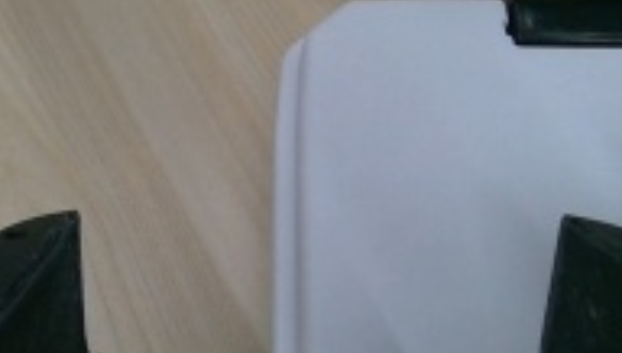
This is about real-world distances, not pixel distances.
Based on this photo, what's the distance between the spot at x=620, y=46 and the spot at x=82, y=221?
0.140 metres.
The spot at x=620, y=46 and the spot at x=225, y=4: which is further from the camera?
The spot at x=225, y=4.
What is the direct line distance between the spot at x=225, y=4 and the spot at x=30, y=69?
0.061 metres.
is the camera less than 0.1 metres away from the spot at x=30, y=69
Nope.
